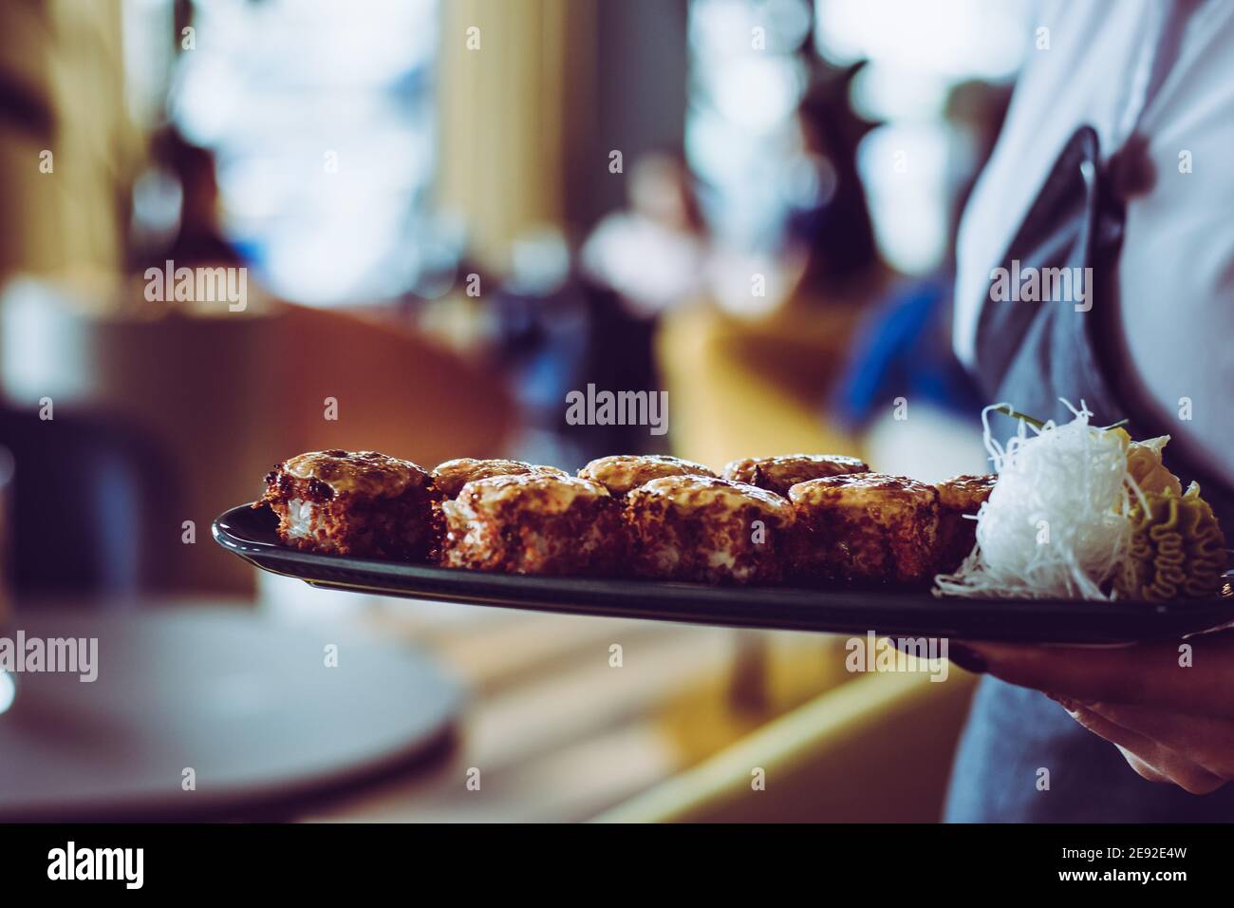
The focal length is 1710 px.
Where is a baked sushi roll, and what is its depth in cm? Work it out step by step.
Position in the image: (532, 526)
Endpoints: (444, 524), (620, 528)
Span in pixels = sqrt((620 - 444)^2 + (528 - 524)^2) = 176 px
True span: about 4.5 cm
Depth = focal length * true span / span in pixels = 1710 * 4.5 / 176 = 43.7 cm
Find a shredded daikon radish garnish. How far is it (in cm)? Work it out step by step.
Position in the image: (1050, 514)
Endpoints: (1000, 595), (1099, 430)
Span in pixels = sqrt((1099 - 1000)^2 + (595 - 430)^2) = 192 px
True span: about 4.9 cm
Depth = focal length * true span / span in pixels = 1710 * 4.9 / 192 = 43.6 cm
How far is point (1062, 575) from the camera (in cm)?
43.1
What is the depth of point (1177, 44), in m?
0.572
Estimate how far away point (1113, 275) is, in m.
0.582
